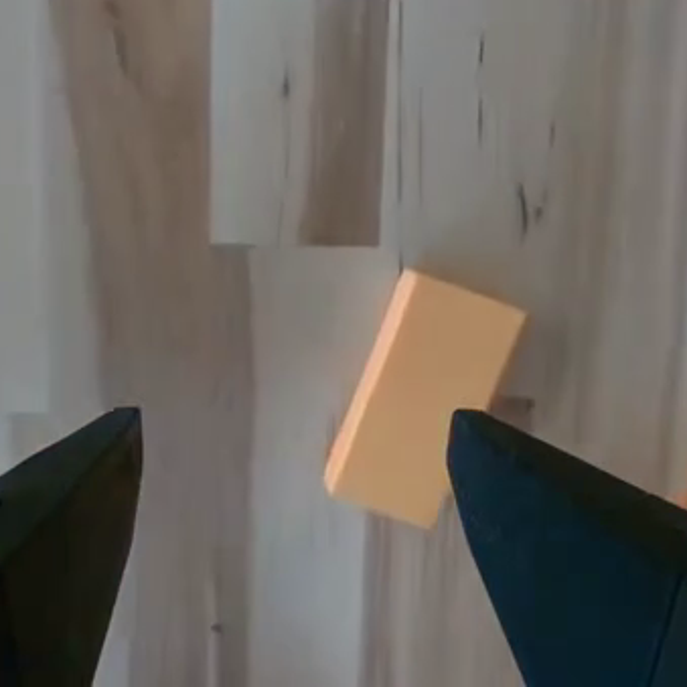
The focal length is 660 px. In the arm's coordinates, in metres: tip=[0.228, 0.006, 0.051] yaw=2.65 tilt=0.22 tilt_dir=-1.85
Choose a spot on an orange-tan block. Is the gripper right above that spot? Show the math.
Orange-tan block: pixel (448, 335)
Spot straight below the gripper: (298, 364)
Gap right in the image ≈ 0.037 m
Gap up in the image ≈ 0.010 m
Image right, in the arm's axes = (cos(yaw), sin(yaw)) = (cos(2.65), sin(2.65)) = (-0.882, 0.472)
Image up, in the arm's axes = (-sin(yaw), cos(yaw)) = (-0.472, -0.882)
Move = gap right * image right + gap up * image up = 0.037 * (-0.882, 0.472) + 0.010 * (-0.472, -0.882) = (-0.037, 0.009) m
New position = tip + move = (0.228, 0.006) + (-0.037, 0.009) = (0.191, 0.015) m
Length of the move = sqrt((-0.037)^2 + 0.009^2) = 0.038 m
Lined up (within 0.02 m)? 0.038 >= 0.02, so no
